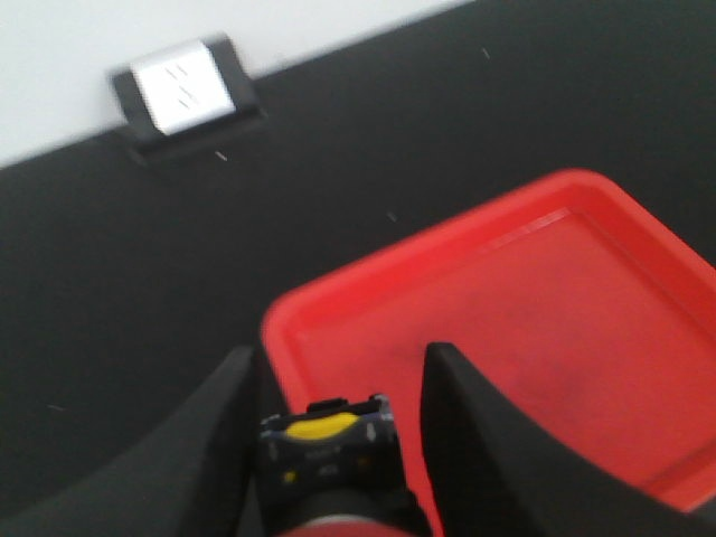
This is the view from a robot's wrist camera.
<question>What depth would a depth sensor at the camera report for pixel x=304, y=248? Tell me briefly.</question>
<answer>0.529 meters or so.</answer>
<question>What's the depth to pixel x=574, y=132? Tell me briefly.</question>
<answer>Looks like 0.586 meters.</answer>
<question>From where the camera is, is pixel x=382, y=145 the more distant one compared to pixel x=410, y=478? Write 1 for yes and 0 for no.</question>
<answer>1</answer>
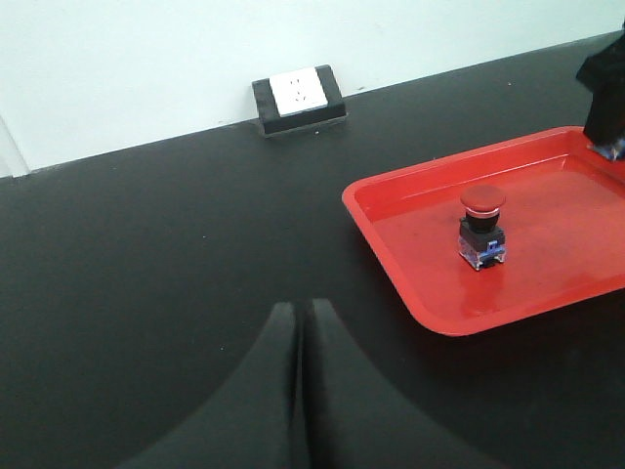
<question>What depth would a depth sensor at the camera report for pixel x=243, y=387? Tell me briefly.</question>
<answer>0.079 meters or so.</answer>
<question>What's the depth to pixel x=172, y=142? Tell me briefly.</question>
<answer>Looks like 0.864 meters.</answer>
<question>From where the camera is, is pixel x=500, y=200 the more distant one compared to pixel x=442, y=182? Write 1 for yes and 0 for no.</question>
<answer>0</answer>
